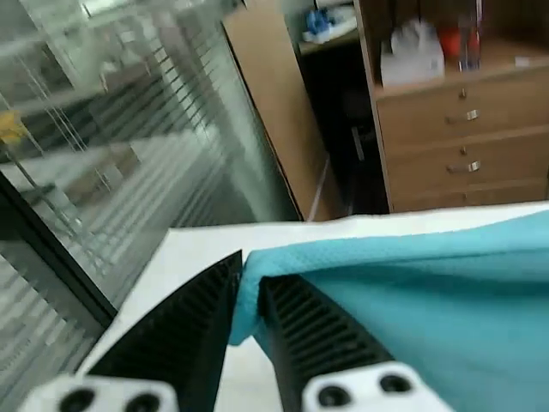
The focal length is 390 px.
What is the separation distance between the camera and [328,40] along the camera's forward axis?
1.751m

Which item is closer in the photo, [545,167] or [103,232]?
[103,232]

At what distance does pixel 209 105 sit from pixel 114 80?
343 millimetres

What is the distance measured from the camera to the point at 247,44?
1.303 metres

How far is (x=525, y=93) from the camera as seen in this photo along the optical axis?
1119 millimetres

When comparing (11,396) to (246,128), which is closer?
(11,396)

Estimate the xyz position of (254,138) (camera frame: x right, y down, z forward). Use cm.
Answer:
(-6.8, -23.0, 132.1)

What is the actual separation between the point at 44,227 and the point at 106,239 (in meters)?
0.179

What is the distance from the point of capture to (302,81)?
1.748 m

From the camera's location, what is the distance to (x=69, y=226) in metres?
0.660

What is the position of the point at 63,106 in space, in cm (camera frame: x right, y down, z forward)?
(-36.6, -17.2, 67.4)

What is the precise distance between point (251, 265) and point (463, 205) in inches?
57.70

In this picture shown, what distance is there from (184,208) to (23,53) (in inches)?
17.75

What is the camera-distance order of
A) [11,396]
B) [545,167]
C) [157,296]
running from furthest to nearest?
[545,167] > [157,296] > [11,396]

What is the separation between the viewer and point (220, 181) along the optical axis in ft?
3.647

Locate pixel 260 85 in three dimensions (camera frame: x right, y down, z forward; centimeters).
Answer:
(-4.8, -42.1, 135.3)

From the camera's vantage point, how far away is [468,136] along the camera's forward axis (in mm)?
1261

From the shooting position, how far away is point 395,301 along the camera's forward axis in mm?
137

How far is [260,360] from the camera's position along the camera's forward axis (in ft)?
1.611

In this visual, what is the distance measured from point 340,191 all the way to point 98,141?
1543 millimetres

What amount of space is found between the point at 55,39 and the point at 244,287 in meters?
0.736

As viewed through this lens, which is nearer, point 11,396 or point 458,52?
point 11,396

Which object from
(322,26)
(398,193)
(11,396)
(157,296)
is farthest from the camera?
(322,26)
